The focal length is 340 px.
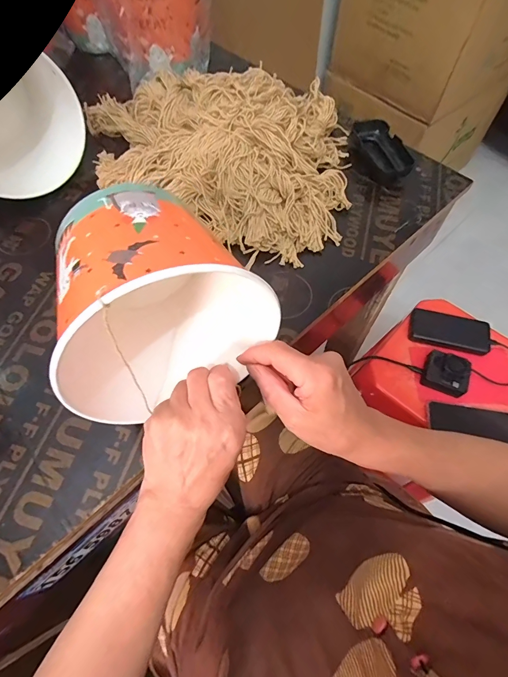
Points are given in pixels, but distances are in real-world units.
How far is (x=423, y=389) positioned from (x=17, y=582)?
67.8cm

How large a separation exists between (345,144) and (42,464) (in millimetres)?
543

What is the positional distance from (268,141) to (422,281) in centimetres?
145.0

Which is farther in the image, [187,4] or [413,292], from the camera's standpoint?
[413,292]

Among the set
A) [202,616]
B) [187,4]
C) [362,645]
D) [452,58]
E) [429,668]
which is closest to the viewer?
[429,668]

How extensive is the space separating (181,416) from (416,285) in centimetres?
165.3

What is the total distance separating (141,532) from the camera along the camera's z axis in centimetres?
25.3

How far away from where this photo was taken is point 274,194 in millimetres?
394

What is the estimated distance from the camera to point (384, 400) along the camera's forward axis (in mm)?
699

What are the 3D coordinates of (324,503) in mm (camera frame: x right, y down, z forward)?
(88, 204, 422)

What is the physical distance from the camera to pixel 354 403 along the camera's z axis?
0.917ft

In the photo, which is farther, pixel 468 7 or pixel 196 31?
pixel 468 7

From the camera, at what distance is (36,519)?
0.282 m

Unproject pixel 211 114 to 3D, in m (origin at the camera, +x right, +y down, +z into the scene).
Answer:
(-0.054, -0.286, 0.436)

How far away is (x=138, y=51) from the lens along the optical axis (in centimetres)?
52.8

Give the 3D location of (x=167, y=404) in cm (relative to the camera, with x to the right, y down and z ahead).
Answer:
(-6.9, 5.3, 27.2)

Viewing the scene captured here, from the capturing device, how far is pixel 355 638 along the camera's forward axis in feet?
0.731

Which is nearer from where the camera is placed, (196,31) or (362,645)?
(362,645)

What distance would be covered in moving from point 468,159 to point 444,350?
1386 mm

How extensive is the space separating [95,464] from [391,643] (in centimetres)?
25.4

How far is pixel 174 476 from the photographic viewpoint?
10.36 inches

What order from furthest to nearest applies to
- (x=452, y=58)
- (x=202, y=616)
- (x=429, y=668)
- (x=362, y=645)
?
(x=452, y=58)
(x=202, y=616)
(x=362, y=645)
(x=429, y=668)

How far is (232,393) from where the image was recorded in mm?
264
